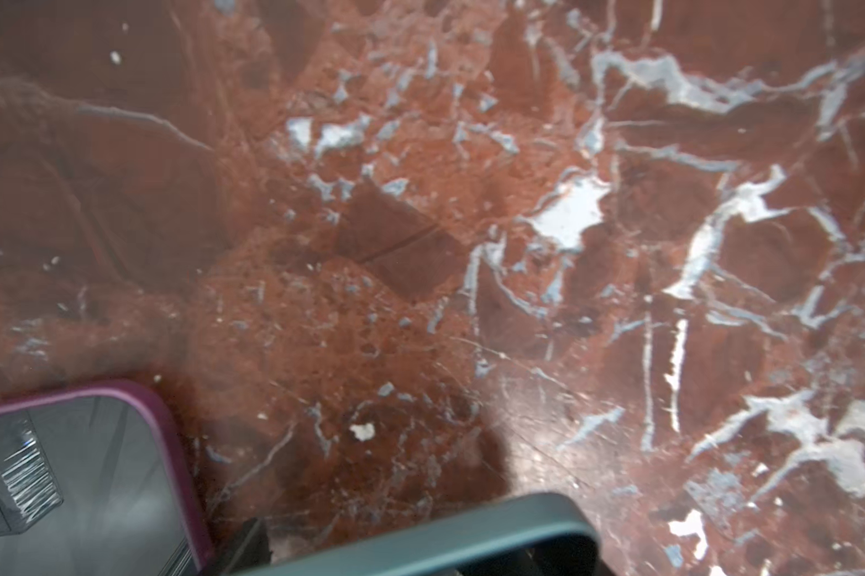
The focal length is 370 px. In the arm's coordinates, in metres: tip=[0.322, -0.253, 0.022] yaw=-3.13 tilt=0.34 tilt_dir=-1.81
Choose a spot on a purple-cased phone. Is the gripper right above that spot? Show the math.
Purple-cased phone: pixel (62, 512)
Going straight down, the gripper lands at: (400, 511)
Gap right in the picture ≈ -0.086 m
Gap up in the picture ≈ 0.009 m
Picture right, in the arm's axes = (cos(yaw), sin(yaw)) = (cos(-3.13), sin(-3.13)) = (-1.000, -0.012)
Picture up, in the arm's axes = (-sin(yaw), cos(yaw)) = (0.012, -1.000)
Move = gap right · picture right + gap up · picture up = -0.086 · (-1.000, -0.012) + 0.009 · (0.012, -1.000) = (0.086, -0.008) m
Goal = tip + move = (0.322, -0.253) + (0.086, -0.008) = (0.408, -0.261) m
Length of the move = √(0.086² + (-0.008)²) = 0.086 m
Lined up (within 0.02 m)? 0.086 ≥ 0.02, so no
